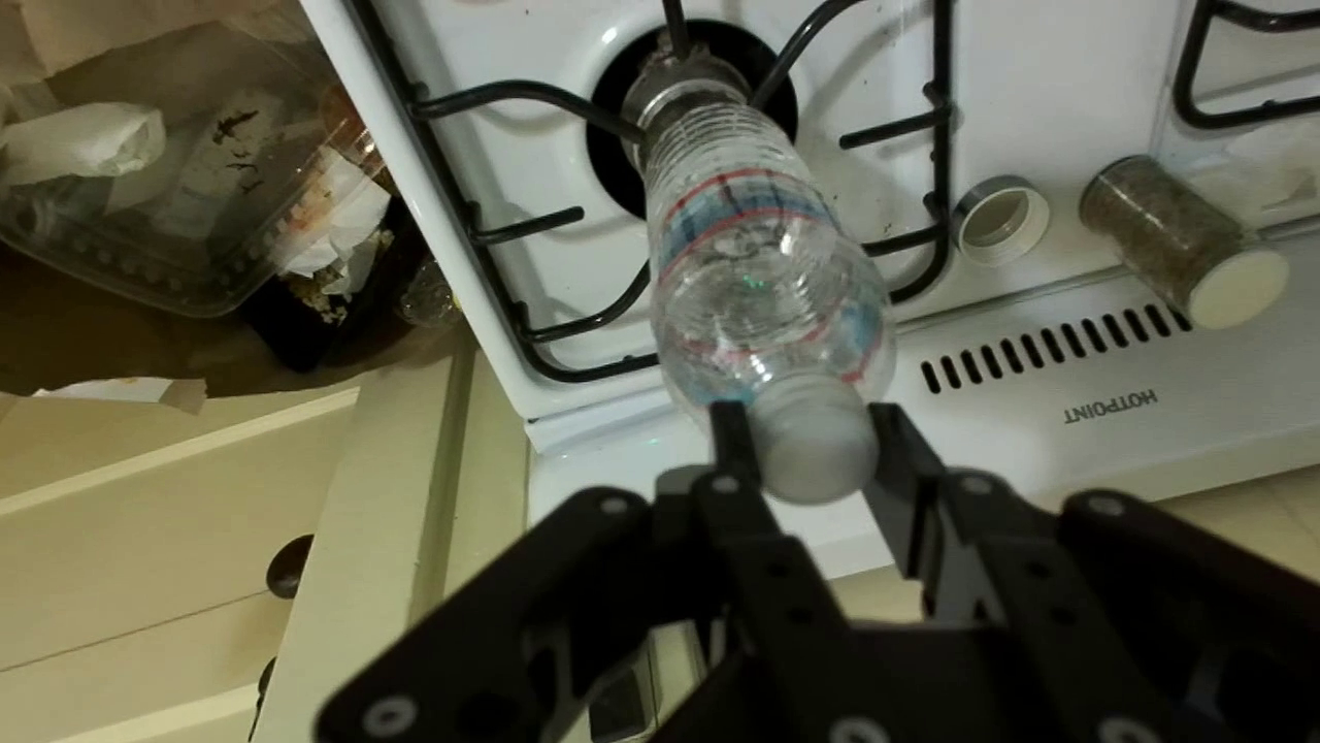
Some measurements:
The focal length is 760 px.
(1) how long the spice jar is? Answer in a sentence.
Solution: It's about 9.7 cm long.
